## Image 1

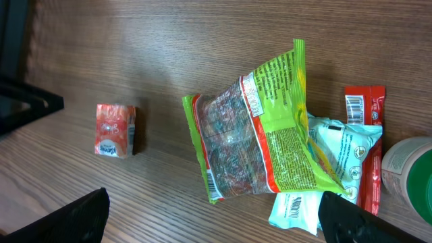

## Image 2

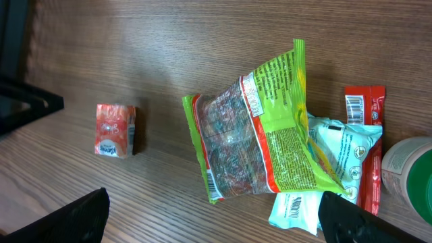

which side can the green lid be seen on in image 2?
right

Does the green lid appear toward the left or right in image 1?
right

